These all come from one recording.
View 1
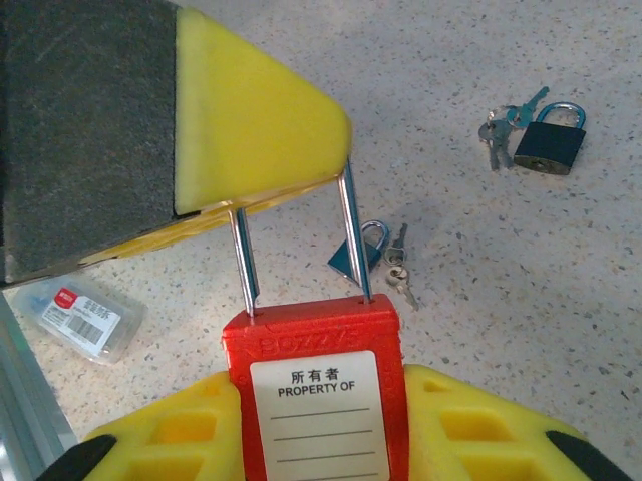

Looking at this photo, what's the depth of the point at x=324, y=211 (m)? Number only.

0.277

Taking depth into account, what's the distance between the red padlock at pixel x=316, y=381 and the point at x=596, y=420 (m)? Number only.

0.163

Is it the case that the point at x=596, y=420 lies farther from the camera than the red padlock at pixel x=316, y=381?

yes

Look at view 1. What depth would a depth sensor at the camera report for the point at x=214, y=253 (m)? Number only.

0.294

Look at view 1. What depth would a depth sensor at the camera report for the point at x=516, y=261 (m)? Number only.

0.218

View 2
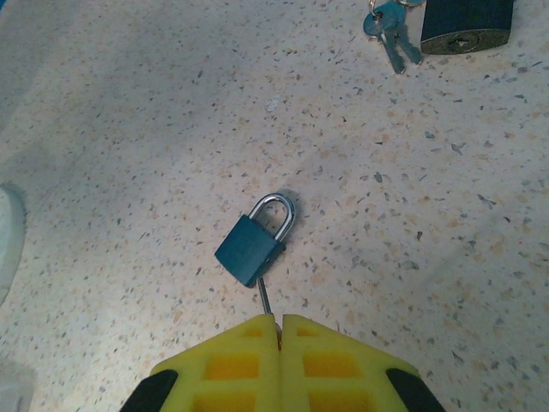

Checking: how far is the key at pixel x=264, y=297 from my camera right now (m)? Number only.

0.146

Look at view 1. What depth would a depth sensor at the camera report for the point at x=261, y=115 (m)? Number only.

0.072

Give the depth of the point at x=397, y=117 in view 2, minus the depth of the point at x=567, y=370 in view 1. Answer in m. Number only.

-0.041

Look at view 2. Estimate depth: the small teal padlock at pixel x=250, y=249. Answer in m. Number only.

0.148

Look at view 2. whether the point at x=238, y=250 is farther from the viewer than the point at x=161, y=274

no

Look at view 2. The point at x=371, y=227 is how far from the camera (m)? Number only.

0.137

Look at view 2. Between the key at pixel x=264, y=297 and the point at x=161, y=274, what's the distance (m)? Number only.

0.065

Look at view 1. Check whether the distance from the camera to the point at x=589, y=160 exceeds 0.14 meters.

yes

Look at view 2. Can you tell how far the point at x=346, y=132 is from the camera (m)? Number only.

0.154

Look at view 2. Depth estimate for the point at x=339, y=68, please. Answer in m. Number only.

0.166

